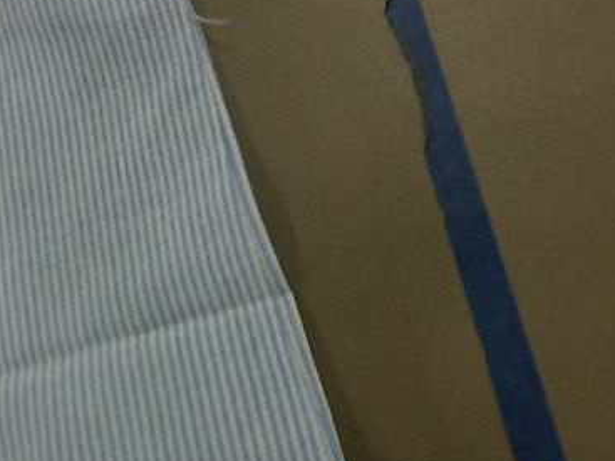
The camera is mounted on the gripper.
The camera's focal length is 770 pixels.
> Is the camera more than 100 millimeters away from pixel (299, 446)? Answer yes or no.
yes
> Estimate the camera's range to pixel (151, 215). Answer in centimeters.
19.6
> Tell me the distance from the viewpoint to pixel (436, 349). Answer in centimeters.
17.7
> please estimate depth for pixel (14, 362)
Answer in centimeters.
19.3
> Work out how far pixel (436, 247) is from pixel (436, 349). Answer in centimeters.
2.4
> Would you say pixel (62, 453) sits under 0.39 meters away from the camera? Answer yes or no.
yes
